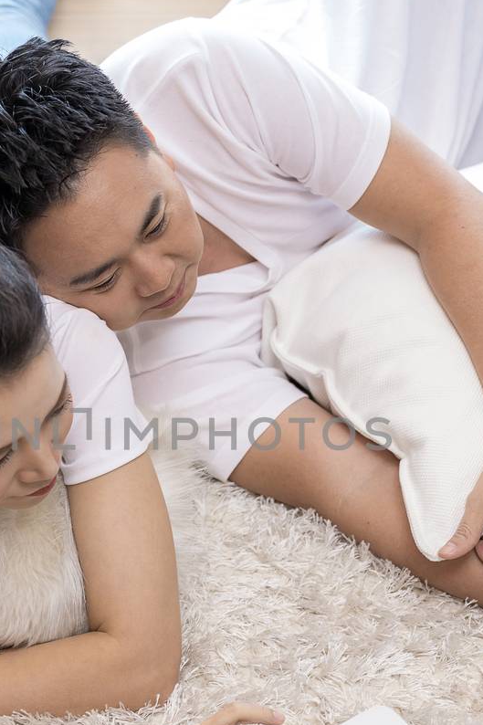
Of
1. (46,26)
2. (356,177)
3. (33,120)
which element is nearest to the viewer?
(33,120)

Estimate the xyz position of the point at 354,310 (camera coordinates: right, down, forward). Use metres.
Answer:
(0.12, -0.05, 1.40)

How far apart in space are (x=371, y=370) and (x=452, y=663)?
31cm

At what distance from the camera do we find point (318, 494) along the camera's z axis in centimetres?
139

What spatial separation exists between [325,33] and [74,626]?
80 cm

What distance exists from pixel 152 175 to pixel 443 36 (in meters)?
0.59

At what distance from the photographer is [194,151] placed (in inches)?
55.5

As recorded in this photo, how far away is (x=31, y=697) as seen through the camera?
3.87ft

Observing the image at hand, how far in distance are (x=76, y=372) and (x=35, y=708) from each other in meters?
0.31

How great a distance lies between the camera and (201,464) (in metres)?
1.43

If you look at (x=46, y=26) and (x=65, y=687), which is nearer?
(x=65, y=687)

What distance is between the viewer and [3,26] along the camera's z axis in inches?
72.5

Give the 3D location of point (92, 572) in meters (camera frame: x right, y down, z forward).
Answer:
(-0.14, 0.19, 1.20)

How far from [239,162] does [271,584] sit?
1.47 ft

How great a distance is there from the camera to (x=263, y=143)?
1.41 meters

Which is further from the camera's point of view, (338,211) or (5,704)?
(338,211)

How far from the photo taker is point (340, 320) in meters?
1.41

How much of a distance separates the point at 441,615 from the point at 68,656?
378 millimetres

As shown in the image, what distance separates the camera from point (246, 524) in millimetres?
1397

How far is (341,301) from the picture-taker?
1418 millimetres

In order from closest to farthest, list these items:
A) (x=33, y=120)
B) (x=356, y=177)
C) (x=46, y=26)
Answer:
(x=33, y=120) < (x=356, y=177) < (x=46, y=26)

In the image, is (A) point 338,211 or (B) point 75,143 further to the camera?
(A) point 338,211

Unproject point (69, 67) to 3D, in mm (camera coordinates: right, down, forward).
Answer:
(-158, -271, 1221)
